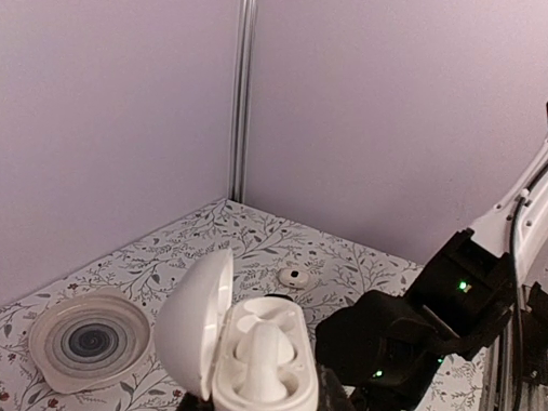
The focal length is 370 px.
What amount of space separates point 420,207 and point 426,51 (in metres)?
0.33

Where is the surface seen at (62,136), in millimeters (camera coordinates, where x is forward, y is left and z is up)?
(527, 346, 111)

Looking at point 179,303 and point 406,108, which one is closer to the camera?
point 179,303

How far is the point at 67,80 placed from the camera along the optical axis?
1.650 ft

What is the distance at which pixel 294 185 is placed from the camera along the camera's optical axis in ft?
3.03

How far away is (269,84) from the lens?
2.852 ft

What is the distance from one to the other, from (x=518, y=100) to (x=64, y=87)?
817 mm

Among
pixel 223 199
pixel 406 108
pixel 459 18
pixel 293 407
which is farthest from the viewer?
pixel 223 199

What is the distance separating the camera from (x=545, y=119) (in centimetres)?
57.1

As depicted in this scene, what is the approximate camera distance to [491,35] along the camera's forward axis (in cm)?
57.7

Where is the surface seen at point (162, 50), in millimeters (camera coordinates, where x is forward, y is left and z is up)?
(656, 217, 304)

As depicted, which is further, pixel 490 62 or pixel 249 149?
pixel 249 149

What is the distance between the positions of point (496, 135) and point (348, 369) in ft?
2.02

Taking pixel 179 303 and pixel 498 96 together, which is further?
pixel 498 96

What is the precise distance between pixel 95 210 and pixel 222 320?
630 millimetres

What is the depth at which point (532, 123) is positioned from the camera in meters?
0.59

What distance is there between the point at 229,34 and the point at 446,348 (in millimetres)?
801

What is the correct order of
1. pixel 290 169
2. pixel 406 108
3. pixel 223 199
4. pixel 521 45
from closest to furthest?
pixel 521 45
pixel 406 108
pixel 290 169
pixel 223 199

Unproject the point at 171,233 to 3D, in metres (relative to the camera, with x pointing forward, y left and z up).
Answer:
(0.792, 0.227, -0.061)

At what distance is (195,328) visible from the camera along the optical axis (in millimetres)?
75

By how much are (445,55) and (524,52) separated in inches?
6.46

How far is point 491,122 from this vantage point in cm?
63.4

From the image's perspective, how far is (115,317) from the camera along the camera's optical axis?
1.695 ft
